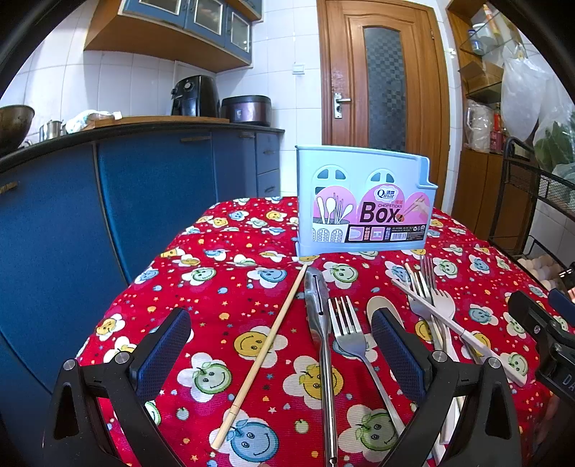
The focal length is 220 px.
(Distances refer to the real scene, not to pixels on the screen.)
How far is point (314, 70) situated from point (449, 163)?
1.09 m

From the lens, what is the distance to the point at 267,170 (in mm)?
1283

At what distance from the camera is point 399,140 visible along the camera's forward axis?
117.6cm

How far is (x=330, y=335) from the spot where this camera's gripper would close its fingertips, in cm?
6.2

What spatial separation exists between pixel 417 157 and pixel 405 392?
0.816ft

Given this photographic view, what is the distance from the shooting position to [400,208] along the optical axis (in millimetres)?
242

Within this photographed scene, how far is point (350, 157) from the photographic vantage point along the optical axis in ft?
0.72

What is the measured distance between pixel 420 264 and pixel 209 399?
265 millimetres

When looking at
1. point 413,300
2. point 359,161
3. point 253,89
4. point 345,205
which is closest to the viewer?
point 413,300

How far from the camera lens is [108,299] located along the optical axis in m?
0.42

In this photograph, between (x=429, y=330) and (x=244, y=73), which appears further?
(x=244, y=73)

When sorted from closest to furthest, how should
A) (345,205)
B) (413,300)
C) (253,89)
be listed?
(413,300) < (345,205) < (253,89)

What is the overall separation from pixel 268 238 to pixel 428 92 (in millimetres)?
1504

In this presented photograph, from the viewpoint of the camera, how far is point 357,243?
265 millimetres

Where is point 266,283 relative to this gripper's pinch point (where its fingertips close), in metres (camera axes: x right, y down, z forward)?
(-0.016, 0.002, 0.086)

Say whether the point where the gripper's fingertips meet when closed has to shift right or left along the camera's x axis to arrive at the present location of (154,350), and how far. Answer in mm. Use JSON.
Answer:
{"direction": "left", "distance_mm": 50}

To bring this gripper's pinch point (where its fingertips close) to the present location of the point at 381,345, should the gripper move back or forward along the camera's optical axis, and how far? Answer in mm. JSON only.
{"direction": "back", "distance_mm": 37}

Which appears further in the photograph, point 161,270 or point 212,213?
point 212,213

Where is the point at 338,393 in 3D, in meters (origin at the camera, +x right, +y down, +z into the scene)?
(0.035, 0.093, 0.115)

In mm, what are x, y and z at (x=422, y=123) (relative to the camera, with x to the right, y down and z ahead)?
(896, -792, 1062)

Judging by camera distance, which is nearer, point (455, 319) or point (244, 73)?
point (455, 319)

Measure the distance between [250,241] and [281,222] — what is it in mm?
98

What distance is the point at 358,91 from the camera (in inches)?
43.64

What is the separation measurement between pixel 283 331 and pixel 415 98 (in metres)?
1.57

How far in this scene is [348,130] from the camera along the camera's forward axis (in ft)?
4.09

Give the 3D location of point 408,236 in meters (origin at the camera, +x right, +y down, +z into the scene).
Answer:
(0.168, -0.014, 0.264)

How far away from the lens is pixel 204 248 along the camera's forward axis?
0.31 metres
